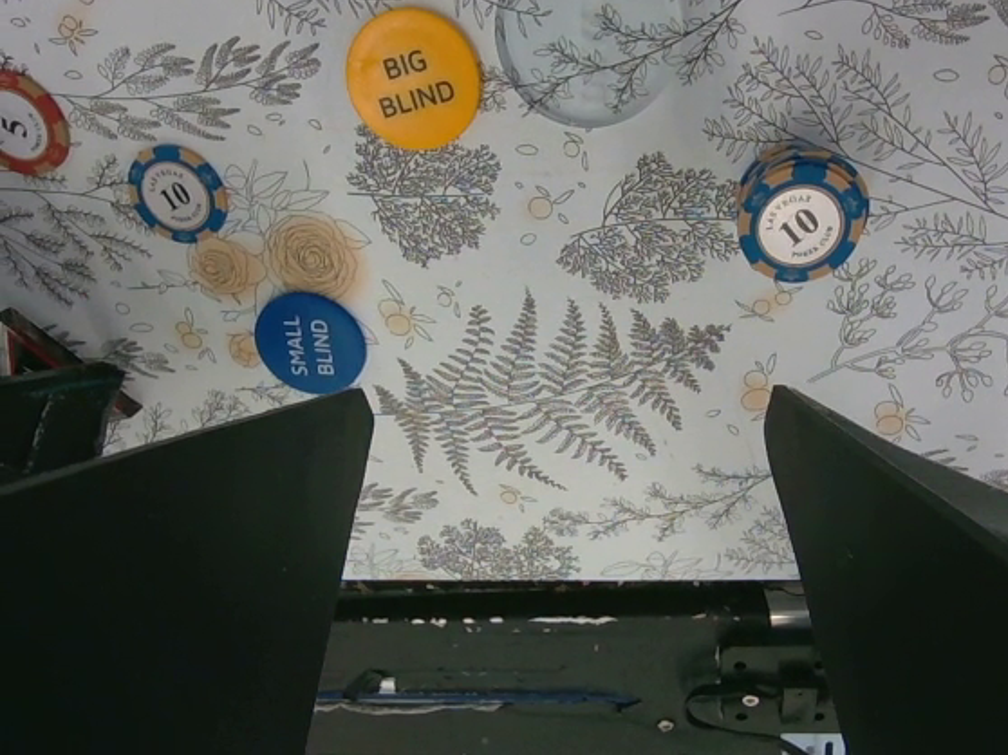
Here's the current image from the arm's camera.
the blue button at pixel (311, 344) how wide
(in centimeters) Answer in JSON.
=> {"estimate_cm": 4.9}
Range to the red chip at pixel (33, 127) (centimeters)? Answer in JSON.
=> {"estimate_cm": 27.3}
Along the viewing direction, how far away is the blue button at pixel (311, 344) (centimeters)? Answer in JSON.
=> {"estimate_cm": 30.5}
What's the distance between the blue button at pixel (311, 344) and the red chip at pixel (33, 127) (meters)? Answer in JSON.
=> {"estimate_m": 0.134}
